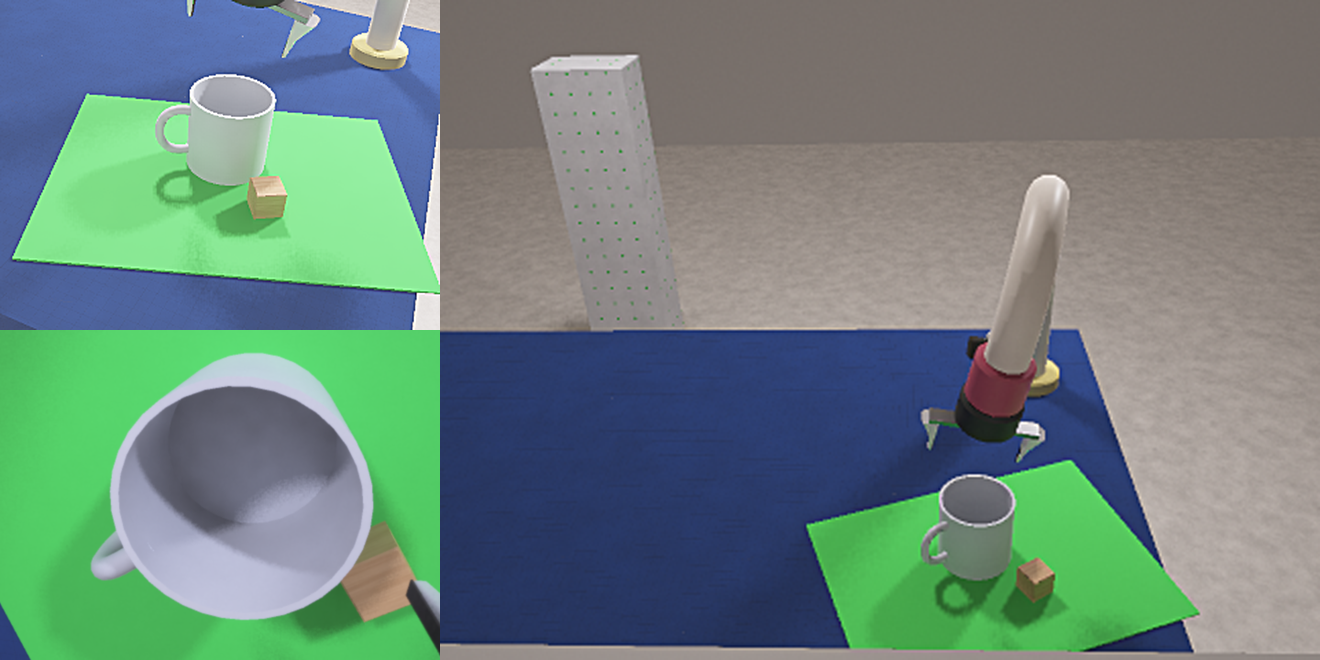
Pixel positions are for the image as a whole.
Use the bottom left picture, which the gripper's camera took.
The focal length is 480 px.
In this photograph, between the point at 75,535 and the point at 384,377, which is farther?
the point at 75,535

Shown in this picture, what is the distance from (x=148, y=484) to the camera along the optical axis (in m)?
0.207

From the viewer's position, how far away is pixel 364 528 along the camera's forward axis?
0.161 metres

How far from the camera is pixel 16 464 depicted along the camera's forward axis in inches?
10.35

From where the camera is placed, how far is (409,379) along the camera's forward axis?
224 mm

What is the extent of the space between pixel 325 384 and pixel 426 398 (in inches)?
1.81

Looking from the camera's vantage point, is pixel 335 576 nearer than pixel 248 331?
Yes

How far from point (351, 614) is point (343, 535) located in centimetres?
10.9

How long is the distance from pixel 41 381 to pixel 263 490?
0.129 m

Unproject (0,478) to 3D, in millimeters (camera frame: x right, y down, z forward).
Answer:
(-126, -10, 267)

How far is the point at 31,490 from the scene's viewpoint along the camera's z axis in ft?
0.878

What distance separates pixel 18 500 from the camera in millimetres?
271

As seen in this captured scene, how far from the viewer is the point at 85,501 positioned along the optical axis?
0.873 feet

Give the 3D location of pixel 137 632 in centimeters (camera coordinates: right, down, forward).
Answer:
(-5.2, 8.5, 29.4)

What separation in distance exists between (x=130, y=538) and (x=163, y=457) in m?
0.069

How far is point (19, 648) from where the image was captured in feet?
1.031

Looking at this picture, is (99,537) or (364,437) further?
(99,537)
